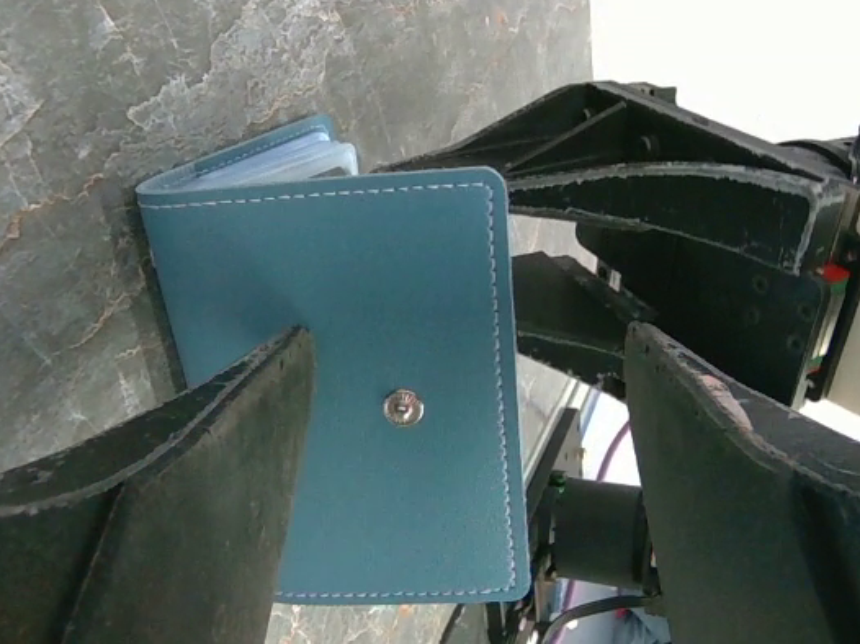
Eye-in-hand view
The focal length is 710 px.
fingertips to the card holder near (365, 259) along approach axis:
1.2 centimeters.
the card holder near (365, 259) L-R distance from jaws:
Left 2.1 centimeters.
